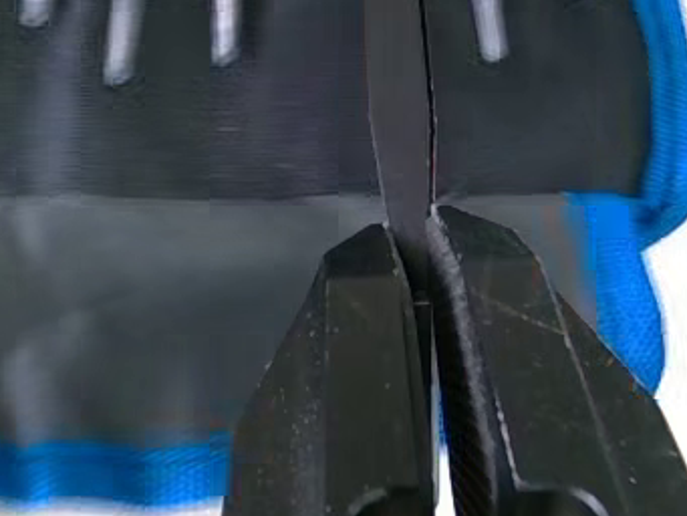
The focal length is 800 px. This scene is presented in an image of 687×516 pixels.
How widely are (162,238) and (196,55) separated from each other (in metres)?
0.04

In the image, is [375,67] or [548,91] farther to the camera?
[548,91]

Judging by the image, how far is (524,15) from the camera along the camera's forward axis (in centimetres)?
16.8

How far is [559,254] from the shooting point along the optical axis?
0.487ft

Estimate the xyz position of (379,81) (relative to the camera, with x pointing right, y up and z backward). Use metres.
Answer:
(0.005, 0.024, -0.106)

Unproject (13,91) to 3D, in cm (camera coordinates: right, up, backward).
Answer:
(-6.4, 3.2, -15.1)

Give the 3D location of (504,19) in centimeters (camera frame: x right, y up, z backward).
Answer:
(3.5, 5.1, -16.7)

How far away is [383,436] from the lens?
62mm

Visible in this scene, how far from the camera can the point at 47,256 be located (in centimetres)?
14.0

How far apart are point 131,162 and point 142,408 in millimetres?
46

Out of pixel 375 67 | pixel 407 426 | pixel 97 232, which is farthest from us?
pixel 97 232

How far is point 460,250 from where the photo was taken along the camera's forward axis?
0.08 metres

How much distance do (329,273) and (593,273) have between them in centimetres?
8.2

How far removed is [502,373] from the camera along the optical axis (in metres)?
0.07

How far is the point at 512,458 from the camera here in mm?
61

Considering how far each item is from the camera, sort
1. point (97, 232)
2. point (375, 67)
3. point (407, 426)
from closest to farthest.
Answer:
point (407, 426) → point (375, 67) → point (97, 232)

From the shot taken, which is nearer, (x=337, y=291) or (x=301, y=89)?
(x=337, y=291)

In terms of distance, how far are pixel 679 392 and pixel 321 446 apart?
10.3 centimetres

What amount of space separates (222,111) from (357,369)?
9.7 centimetres

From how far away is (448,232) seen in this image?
3.38 inches

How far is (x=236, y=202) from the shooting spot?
15.1 centimetres

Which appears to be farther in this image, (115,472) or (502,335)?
(115,472)
